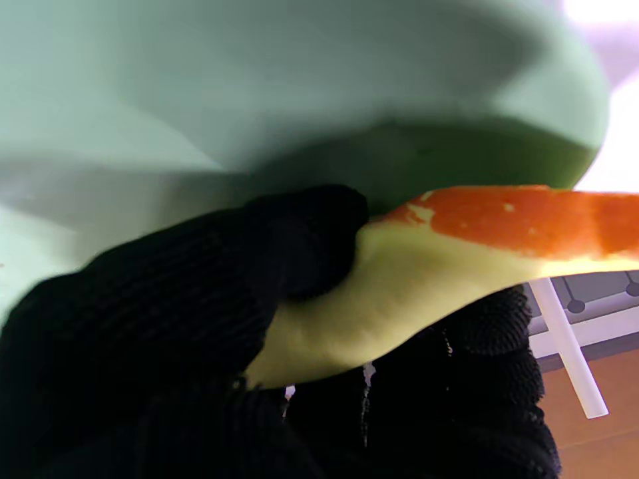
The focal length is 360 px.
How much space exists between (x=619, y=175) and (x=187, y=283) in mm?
182

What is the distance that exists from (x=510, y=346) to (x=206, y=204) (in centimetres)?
9.0

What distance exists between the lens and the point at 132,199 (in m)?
0.079

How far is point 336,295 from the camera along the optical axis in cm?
9.0

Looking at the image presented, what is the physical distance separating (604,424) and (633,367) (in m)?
0.072

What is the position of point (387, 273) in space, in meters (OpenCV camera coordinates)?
(0.016, 0.008, 0.082)

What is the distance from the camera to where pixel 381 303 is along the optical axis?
0.277ft

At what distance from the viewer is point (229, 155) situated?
0.072 m

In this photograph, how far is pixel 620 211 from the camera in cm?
6.4

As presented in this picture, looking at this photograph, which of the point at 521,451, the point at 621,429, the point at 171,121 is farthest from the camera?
the point at 621,429

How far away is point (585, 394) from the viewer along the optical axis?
379 millimetres

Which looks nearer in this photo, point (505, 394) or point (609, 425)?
point (505, 394)

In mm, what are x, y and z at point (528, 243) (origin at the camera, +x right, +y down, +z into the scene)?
(40, 1, 67)

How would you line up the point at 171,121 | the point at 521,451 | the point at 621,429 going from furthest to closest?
the point at 621,429 > the point at 521,451 > the point at 171,121

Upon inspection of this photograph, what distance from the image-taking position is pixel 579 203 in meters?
0.066

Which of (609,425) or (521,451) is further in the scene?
(609,425)

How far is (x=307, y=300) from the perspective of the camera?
0.093m

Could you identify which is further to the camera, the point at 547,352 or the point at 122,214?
the point at 547,352

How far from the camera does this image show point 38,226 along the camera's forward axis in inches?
3.18

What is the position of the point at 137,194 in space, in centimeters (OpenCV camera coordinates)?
(-3.8, -0.9, 7.8)

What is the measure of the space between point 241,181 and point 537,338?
45.1 centimetres

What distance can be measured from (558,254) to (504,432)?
5.2 cm

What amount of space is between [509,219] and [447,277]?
17 mm
